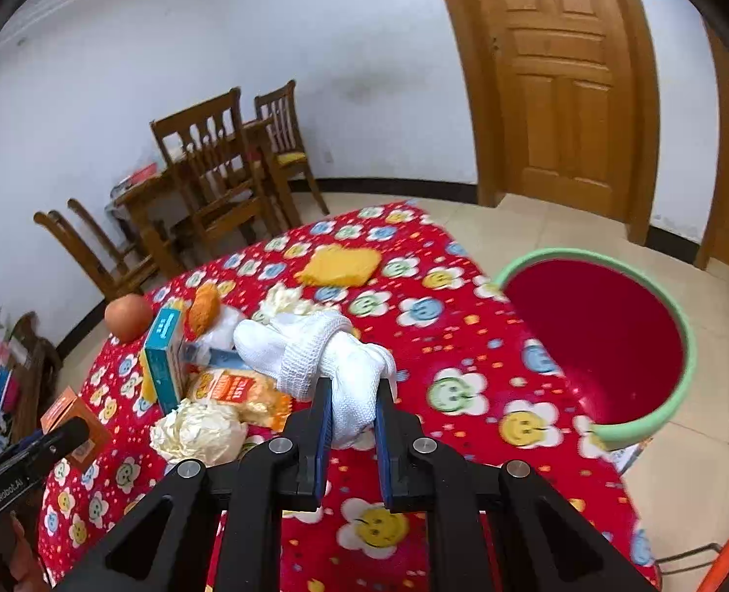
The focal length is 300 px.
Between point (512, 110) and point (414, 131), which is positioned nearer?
point (512, 110)

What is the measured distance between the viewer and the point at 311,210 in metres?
2.04

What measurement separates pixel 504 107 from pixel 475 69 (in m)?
0.33

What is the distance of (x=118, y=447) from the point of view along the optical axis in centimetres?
19.5

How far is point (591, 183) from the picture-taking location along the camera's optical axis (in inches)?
47.66

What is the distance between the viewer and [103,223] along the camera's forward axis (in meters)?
1.56

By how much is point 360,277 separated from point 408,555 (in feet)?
0.78

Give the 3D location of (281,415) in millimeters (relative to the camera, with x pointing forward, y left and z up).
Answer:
(193, 57, -82)

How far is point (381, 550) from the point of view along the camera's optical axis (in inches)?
4.57

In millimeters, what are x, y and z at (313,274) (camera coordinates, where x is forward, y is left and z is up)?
(311, 53, 23)

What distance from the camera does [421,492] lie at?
0.200 feet

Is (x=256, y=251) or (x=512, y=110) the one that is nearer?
(x=256, y=251)

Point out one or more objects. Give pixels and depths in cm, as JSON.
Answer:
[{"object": "snack wrapper", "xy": [238, 392], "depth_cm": 20.1}, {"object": "crumpled paper ball", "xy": [198, 429], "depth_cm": 15.3}, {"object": "teal box", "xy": [165, 360], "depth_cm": 17.2}]

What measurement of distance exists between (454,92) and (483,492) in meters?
1.66

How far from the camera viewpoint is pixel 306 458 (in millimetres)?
69

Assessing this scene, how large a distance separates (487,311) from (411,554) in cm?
18.4

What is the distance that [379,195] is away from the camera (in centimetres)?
198.1

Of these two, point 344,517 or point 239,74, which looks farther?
point 239,74
